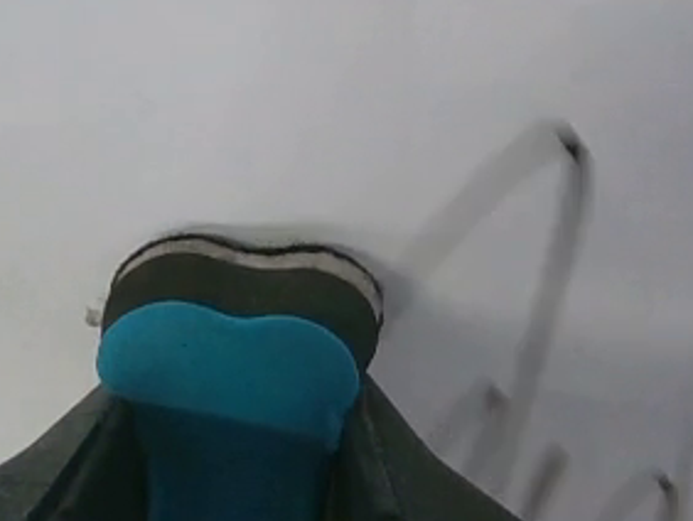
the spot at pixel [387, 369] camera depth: 11.8in
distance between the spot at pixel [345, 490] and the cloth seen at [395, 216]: cloth not visible
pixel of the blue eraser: [227, 428]
